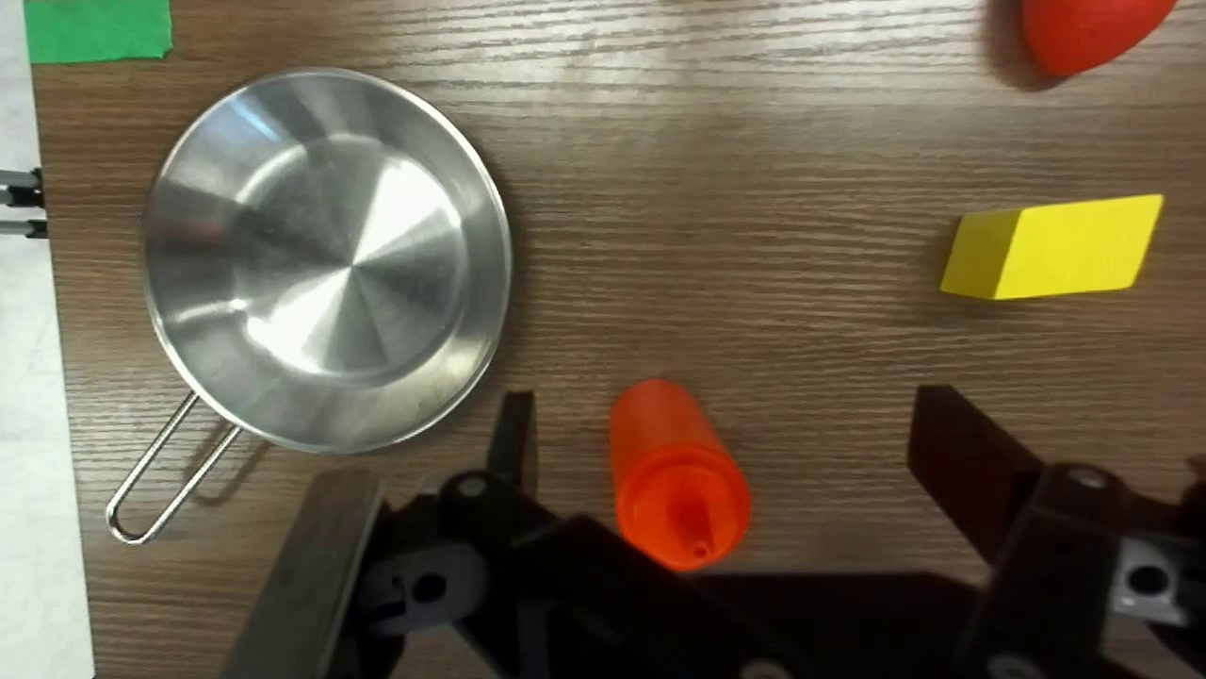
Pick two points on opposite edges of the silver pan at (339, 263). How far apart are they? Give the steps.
Physical size ≈ 13.3 cm
Edge pixels: (145, 295), (499, 339)
Size in pixels = sqrt((499 - 145)^2 + (339 - 295)^2) = 357 px
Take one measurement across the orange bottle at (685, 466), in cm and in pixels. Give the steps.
Physical size ≈ 3.7 cm
Edge pixels: (615, 510), (723, 443)
Size in pixels = sqrt((723 - 615)^2 + (510 - 443)^2) = 127 px
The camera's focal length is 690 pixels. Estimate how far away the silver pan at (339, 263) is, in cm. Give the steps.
Distance = focal length * physical size / size in pixels = 690 * 13.3 / 357 = 25.7 cm
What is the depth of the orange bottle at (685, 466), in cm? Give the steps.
Distance = focal length * physical size / size in pixels = 690 * 3.7 / 127 = 20.1 cm
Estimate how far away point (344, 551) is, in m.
0.097
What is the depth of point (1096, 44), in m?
0.230
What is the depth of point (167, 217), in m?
0.259
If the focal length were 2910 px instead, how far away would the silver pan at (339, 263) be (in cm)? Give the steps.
Distance = focal length * physical size / size in pixels = 2910 * 13.3 / 357 = 108.4 cm
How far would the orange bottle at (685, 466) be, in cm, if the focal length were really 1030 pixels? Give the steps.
Distance = focal length * physical size / size in pixels = 1030 * 3.7 / 127 = 30.0 cm
